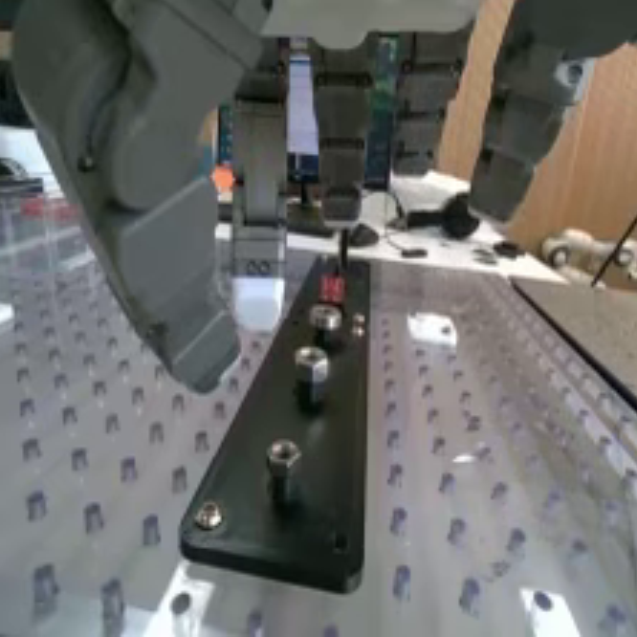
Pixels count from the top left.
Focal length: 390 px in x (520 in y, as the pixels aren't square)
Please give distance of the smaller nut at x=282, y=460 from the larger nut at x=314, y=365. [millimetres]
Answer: approx 66 mm
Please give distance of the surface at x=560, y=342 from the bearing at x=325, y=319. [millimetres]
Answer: approx 221 mm
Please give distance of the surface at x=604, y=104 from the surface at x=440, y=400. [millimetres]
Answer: approx 3046 mm
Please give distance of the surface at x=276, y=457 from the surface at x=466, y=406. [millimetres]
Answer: approx 141 mm
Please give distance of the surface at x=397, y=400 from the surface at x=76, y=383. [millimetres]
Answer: approx 195 mm
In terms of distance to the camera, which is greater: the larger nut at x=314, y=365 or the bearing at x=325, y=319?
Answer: It's the bearing.
